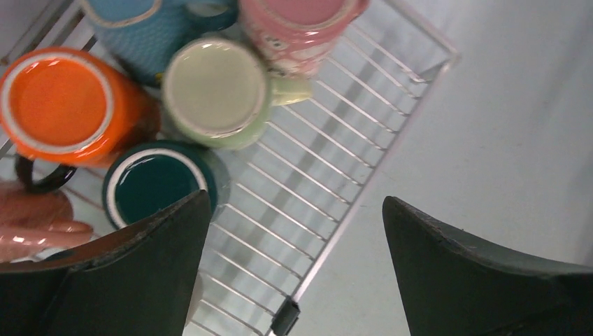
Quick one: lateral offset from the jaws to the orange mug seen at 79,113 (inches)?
Left 6.0 in.
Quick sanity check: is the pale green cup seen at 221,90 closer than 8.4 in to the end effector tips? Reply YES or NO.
YES.
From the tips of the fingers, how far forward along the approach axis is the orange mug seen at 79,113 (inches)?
3.3 in.
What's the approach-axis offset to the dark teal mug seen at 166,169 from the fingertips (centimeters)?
5.8 cm.
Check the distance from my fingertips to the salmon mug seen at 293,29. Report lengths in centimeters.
12.2 cm.
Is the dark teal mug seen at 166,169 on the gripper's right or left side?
Left.
